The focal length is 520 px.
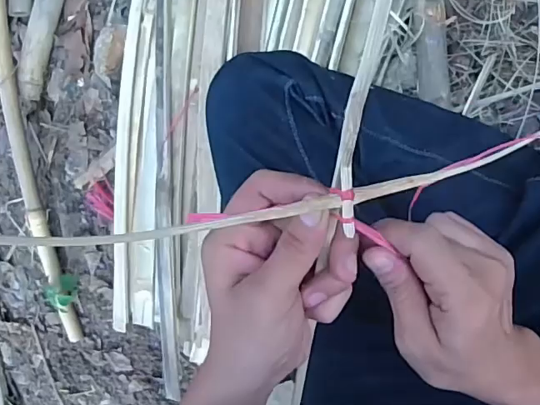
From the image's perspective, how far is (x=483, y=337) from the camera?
244mm

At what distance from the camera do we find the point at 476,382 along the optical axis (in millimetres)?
260

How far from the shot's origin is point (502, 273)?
25.5 centimetres

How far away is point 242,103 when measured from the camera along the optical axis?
47.2 cm

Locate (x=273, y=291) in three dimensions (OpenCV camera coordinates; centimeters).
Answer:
(0.1, 4.3, 24.9)

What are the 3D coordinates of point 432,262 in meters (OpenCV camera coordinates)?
(0.080, 0.031, 0.244)

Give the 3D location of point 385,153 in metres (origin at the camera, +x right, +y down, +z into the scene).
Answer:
(0.107, -0.046, 0.470)

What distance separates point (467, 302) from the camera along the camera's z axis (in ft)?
0.78

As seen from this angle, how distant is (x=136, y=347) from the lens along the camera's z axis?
2.629 ft

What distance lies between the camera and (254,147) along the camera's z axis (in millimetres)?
473

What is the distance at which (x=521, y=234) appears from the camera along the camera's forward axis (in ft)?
1.39

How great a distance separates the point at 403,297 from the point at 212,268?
0.10 m

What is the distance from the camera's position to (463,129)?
466 mm
